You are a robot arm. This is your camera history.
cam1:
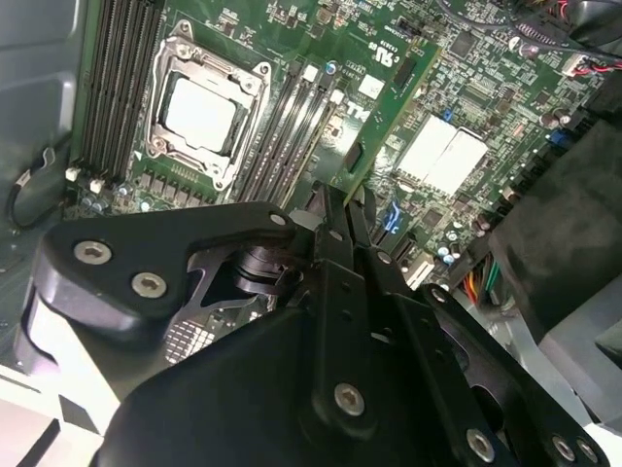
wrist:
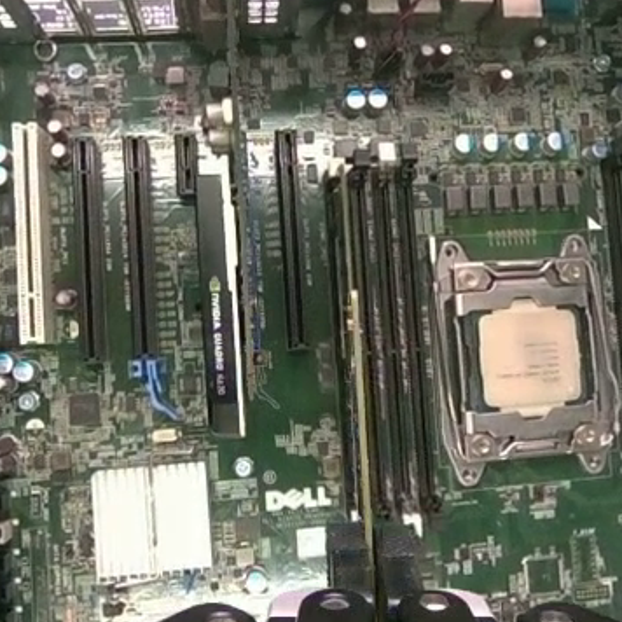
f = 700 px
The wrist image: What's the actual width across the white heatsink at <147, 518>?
about 4.3 cm
